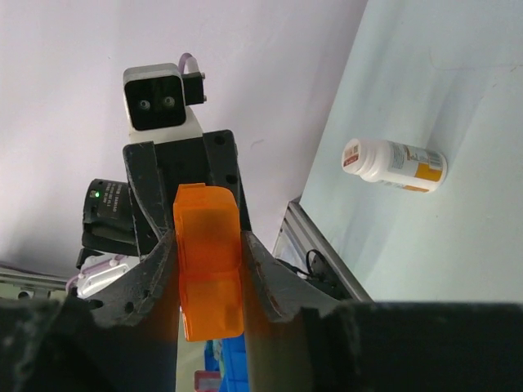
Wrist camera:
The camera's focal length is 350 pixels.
**Is 5 centimeters more than the distance from the fingertips to the container at (207, 246)? (yes/no)**
Yes.

